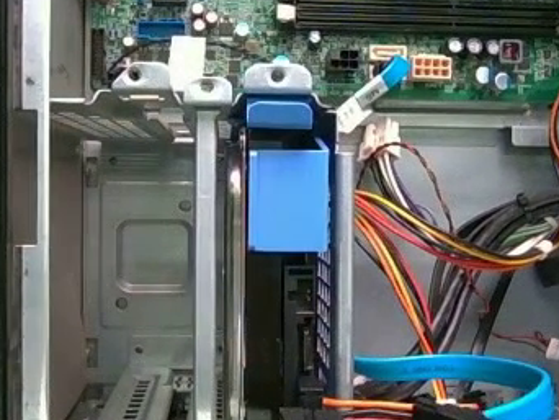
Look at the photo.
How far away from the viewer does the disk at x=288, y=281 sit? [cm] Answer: Roughly 17.2 centimeters
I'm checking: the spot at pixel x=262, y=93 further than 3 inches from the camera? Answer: Yes
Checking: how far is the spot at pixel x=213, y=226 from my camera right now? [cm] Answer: Roughly 16.9 centimeters
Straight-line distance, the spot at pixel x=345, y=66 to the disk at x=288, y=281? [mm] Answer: Roughly 157 millimeters
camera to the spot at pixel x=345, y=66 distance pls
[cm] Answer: Roughly 30.0 centimeters
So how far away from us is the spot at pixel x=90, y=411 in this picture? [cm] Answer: Roughly 27.5 centimeters
